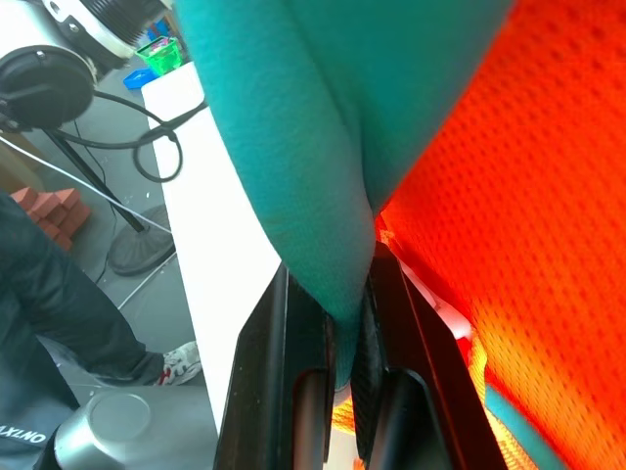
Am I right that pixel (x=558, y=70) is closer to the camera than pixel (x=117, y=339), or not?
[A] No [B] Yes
[B] Yes
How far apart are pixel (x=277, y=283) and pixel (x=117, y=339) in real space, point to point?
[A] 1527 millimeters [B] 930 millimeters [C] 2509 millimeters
[B] 930 millimeters
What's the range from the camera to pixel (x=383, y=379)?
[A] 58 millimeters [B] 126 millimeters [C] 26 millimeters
[A] 58 millimeters
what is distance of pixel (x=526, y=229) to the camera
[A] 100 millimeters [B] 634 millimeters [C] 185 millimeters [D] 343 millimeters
[A] 100 millimeters
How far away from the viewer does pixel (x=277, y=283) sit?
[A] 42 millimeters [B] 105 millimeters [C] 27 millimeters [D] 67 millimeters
[D] 67 millimeters
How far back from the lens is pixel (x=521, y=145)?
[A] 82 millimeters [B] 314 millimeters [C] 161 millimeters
[A] 82 millimeters
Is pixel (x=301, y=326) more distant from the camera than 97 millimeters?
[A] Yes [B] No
[B] No
